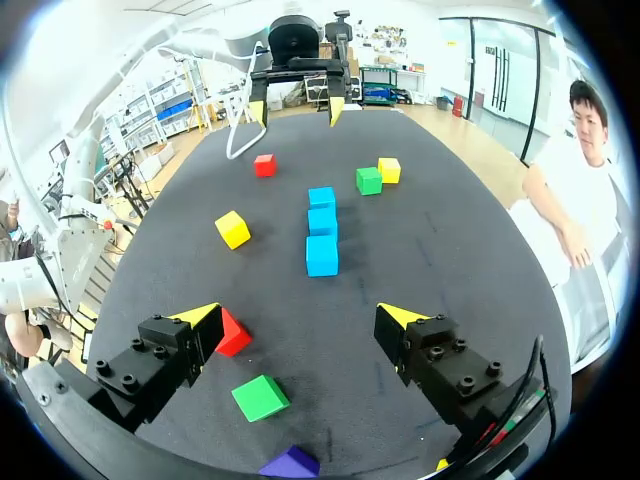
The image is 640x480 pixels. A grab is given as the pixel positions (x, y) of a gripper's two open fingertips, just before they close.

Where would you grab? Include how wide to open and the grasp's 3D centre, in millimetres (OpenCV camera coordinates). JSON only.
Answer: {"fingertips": [[352, 187], [385, 183]], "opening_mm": 53, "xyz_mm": [93, -70, 300]}

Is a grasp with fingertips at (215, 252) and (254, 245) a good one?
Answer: No

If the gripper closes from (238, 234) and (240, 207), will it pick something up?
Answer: No

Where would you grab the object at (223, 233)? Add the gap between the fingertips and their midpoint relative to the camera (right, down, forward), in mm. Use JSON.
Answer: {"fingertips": [[217, 245], [251, 223]], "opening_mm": 52, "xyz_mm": [-92, 2, 260]}

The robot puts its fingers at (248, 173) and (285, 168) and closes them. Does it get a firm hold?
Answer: Yes

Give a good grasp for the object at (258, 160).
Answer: [[253, 170], [280, 167]]

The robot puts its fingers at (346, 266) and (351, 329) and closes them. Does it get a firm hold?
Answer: No

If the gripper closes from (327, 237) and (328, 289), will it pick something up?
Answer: Yes

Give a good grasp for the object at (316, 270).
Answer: [[298, 261], [347, 259]]

